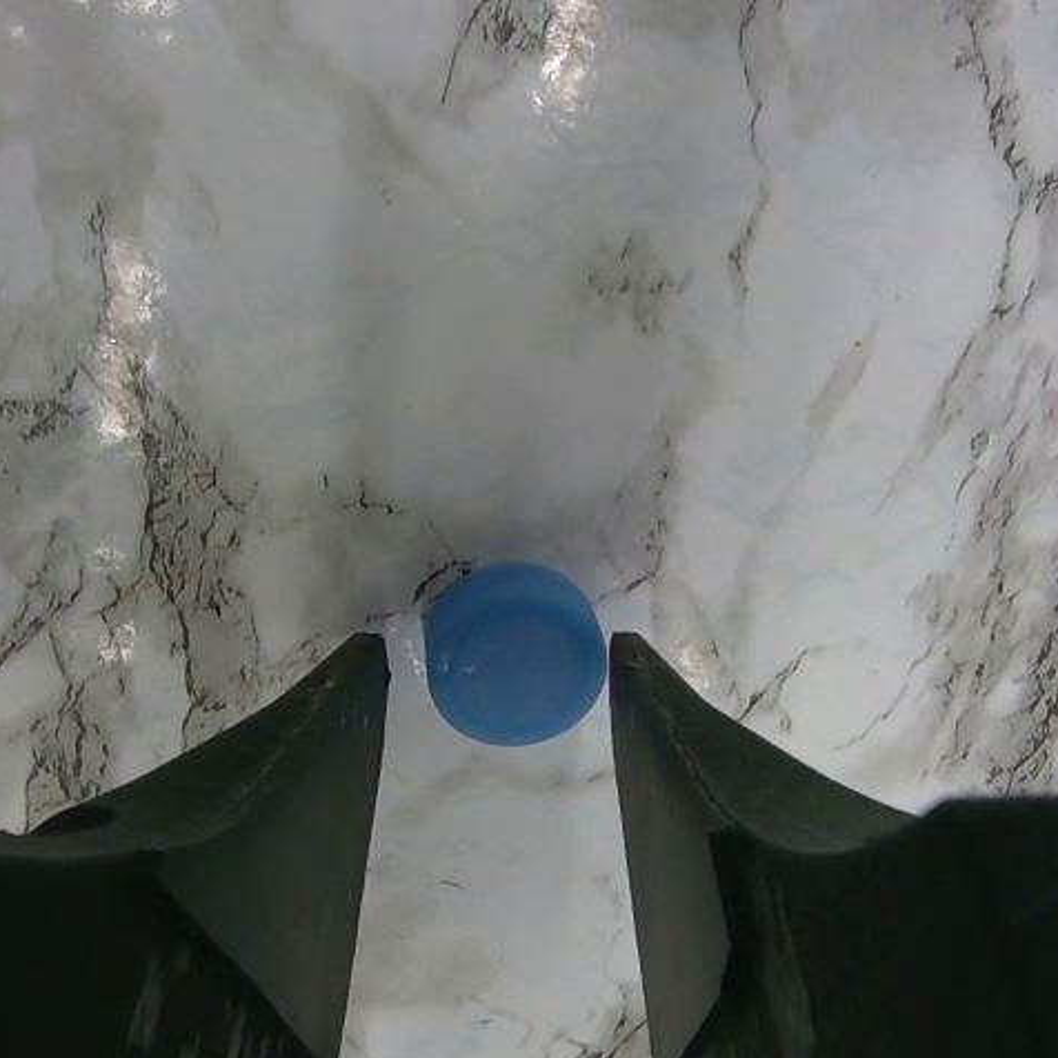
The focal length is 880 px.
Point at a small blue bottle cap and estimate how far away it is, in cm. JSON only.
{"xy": [516, 656], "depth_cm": 14.9}
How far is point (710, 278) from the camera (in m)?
0.142
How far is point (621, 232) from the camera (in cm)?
13.7
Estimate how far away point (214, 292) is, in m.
0.132
